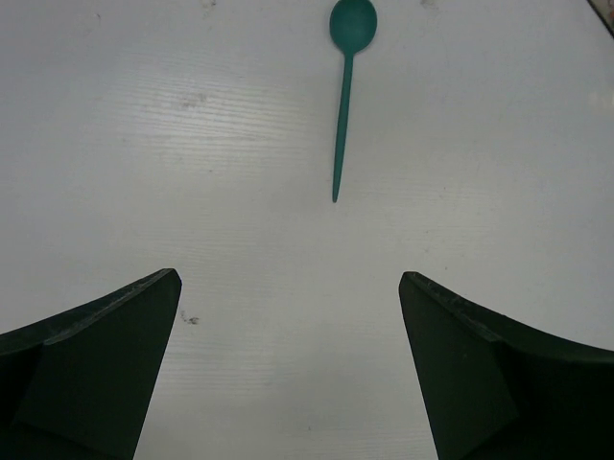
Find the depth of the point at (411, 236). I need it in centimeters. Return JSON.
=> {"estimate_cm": 34}
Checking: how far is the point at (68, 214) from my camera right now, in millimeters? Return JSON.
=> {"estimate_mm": 310}
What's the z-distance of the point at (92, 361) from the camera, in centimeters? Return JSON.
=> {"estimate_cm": 9}
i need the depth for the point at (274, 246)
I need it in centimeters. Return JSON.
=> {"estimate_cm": 33}
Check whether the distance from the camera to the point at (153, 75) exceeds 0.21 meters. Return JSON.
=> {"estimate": true}
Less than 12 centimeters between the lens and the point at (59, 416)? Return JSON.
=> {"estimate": true}
